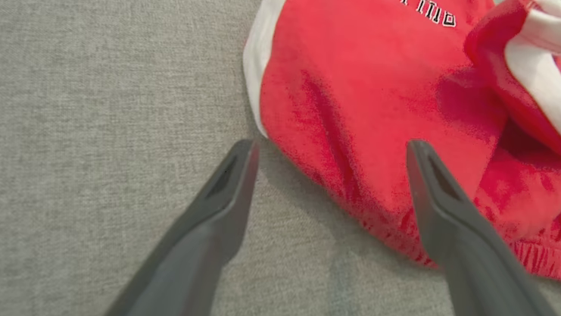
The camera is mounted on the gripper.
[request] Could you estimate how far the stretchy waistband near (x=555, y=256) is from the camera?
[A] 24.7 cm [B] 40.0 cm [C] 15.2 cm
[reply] [C]
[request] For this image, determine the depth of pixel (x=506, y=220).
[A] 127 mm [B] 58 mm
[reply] [A]
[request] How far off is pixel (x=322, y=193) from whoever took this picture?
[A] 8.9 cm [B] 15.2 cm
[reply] [B]
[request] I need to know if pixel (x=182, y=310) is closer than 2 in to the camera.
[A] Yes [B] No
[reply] [B]
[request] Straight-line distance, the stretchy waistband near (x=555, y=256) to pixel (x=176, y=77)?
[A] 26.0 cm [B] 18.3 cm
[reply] [B]
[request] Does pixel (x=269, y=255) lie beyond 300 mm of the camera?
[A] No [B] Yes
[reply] [A]
